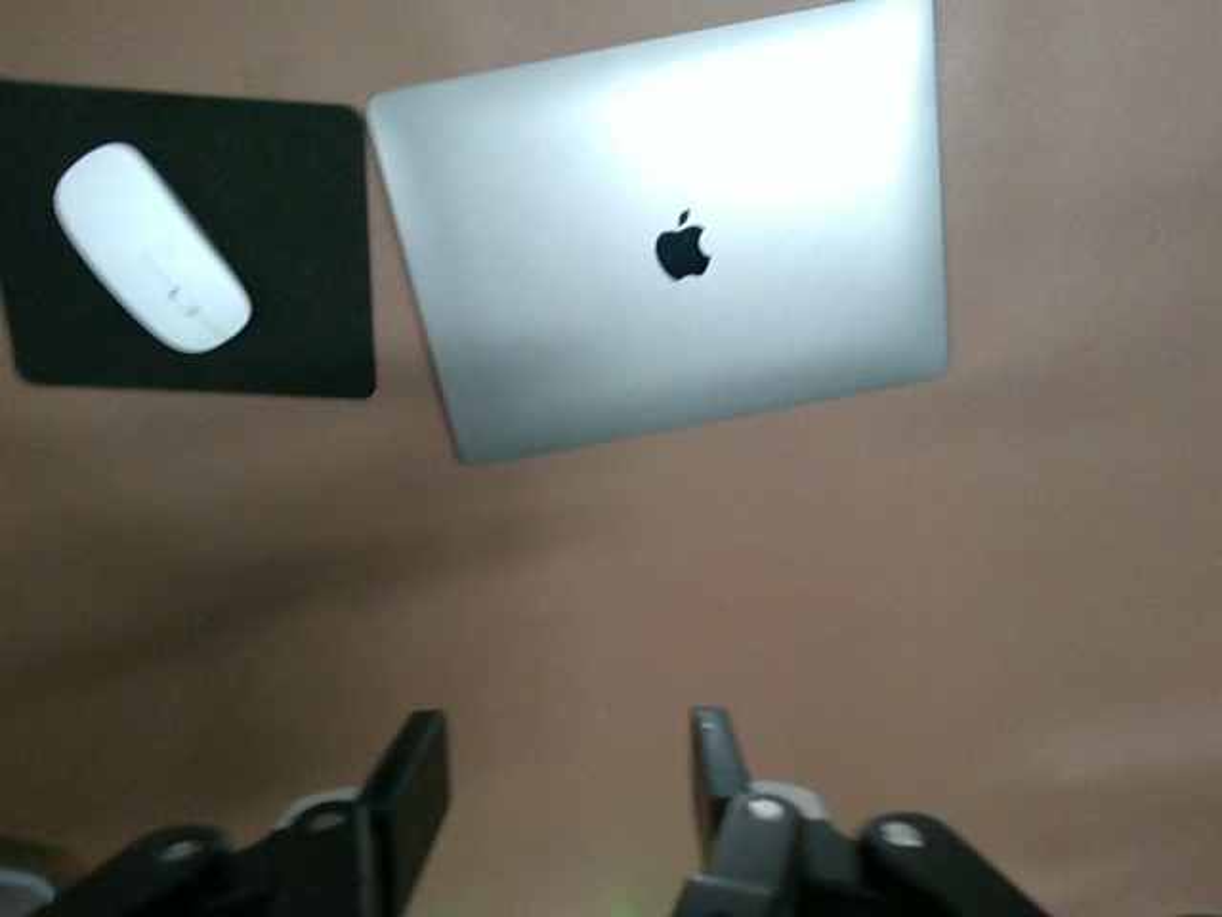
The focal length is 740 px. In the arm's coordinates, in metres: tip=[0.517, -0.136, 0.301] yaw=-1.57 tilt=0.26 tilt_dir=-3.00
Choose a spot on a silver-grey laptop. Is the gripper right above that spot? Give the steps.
Silver-grey laptop: at (753, 161)
Spot straight below the gripper: (580, 402)
Gap right in the picture ≈ 0.100 m
Gap up in the picture ≈ 0.134 m
Picture right, in the arm's axes = (cos(yaw), sin(yaw)) = (cos(-1.57), sin(-1.57)) = (0.001, -1.000)
Picture up, in the arm's axes = (-sin(yaw), cos(yaw)) = (1.000, 0.001)
Move = gap right × picture right + gap up × picture up = 0.100 × (0.001, -1.000) + 0.134 × (1.000, 0.001) = (0.134, -0.100) m
New position = tip + move = (0.517, -0.136) + (0.134, -0.100) = (0.651, -0.236) m
Distance to move = √(0.134² + (-0.100)²) = 0.167 m
Lined up (within 0.02 m)? 0.167 ≥ 0.02, so no
